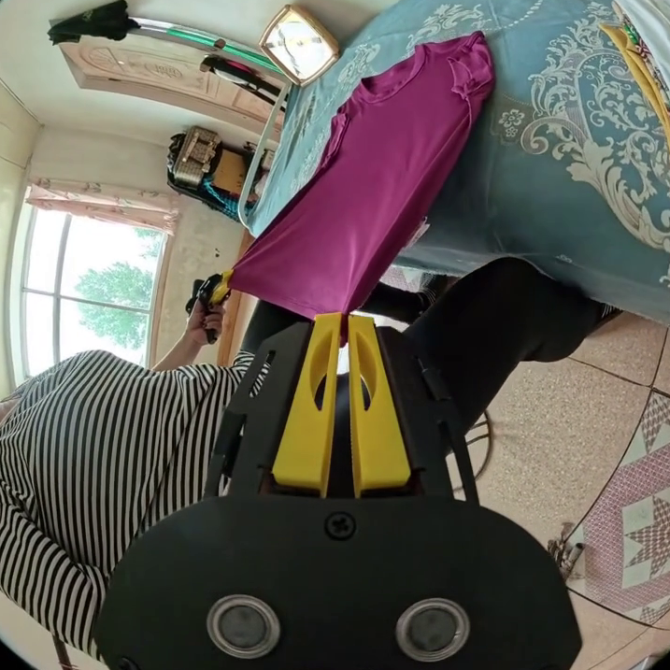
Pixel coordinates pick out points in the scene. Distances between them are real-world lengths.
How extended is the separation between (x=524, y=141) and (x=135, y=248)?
3886 millimetres

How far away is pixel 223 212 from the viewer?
2.919 meters

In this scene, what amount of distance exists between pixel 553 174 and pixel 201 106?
9.035 feet

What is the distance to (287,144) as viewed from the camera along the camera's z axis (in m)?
1.076

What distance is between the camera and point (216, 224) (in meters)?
3.089

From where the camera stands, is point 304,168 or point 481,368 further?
point 304,168

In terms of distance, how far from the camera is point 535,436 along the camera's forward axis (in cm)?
64.4

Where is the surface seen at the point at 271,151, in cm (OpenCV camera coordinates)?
(-68.1, -190.2, 228.9)

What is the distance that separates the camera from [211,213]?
3.000 meters

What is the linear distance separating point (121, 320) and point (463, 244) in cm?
414.9

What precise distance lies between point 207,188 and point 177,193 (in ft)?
2.478

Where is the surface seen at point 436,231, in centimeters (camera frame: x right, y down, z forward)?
(17.7, -18.0, 41.2)

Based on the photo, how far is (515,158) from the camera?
0.843 ft

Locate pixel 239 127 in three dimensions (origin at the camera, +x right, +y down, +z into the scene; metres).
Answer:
(-0.918, -1.933, 1.899)

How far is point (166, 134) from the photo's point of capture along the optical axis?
207.1 centimetres

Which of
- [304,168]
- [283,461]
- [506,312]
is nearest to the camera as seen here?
[283,461]

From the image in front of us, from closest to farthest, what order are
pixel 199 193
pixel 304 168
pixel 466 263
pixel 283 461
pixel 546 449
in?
1. pixel 283 461
2. pixel 466 263
3. pixel 546 449
4. pixel 304 168
5. pixel 199 193

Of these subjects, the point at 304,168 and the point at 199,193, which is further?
the point at 199,193

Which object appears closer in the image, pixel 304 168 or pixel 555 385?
pixel 555 385

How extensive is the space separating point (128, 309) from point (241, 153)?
100.82 inches

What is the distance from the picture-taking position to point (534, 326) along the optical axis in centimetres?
31.6

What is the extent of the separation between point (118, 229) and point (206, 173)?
60.52 inches

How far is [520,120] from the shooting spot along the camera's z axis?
0.243m
